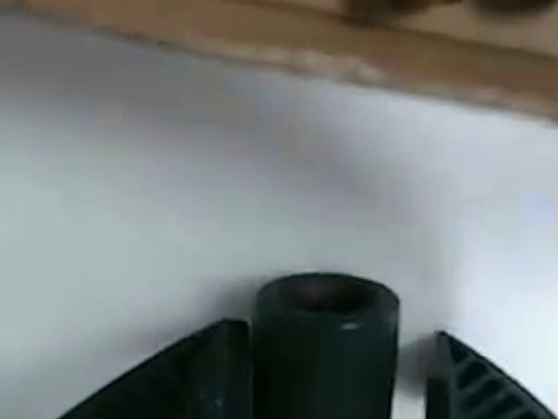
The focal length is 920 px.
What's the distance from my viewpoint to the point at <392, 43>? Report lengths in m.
Estimated at 0.117 m.
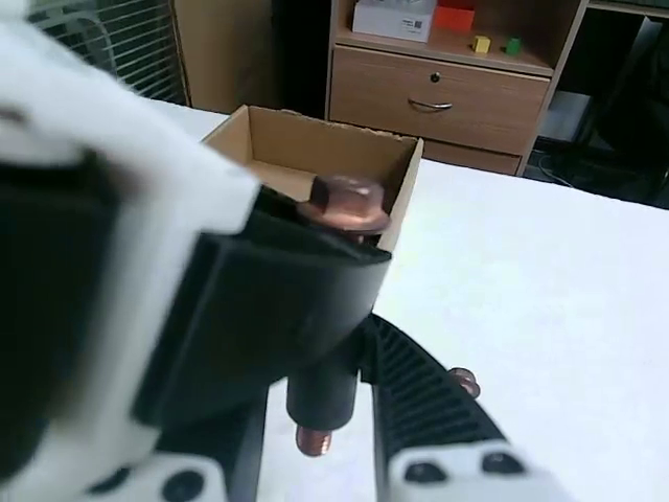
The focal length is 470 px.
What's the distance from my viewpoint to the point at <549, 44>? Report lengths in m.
Estimated at 0.979 m.
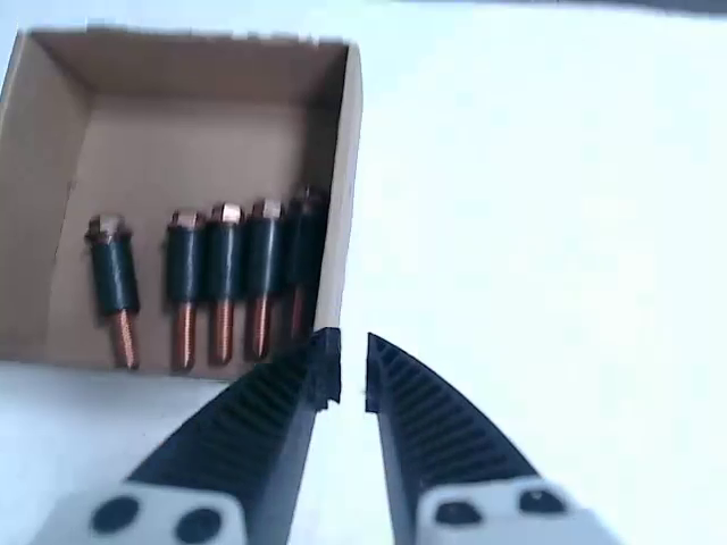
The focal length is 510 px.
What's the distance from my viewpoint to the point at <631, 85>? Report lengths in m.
Estimated at 0.253 m.
